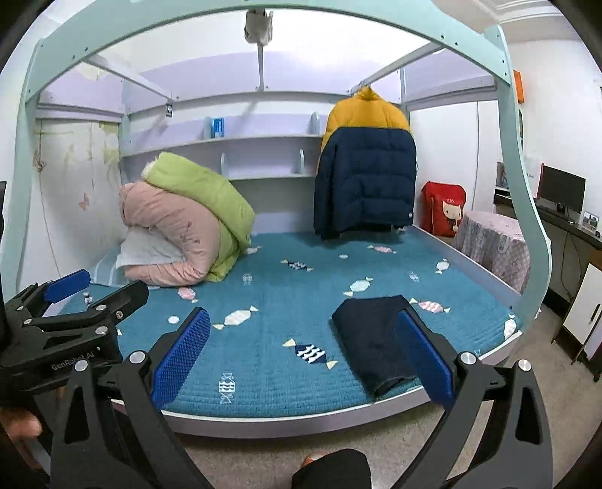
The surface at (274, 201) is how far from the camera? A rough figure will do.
approx. 151 cm
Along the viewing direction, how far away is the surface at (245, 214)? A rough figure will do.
approx. 115 cm
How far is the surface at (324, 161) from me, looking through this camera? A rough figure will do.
approx. 109 cm
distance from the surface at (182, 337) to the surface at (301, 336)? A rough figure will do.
approx. 64 cm
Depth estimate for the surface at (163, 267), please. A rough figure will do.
approx. 87 cm
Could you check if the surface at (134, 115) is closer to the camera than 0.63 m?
no
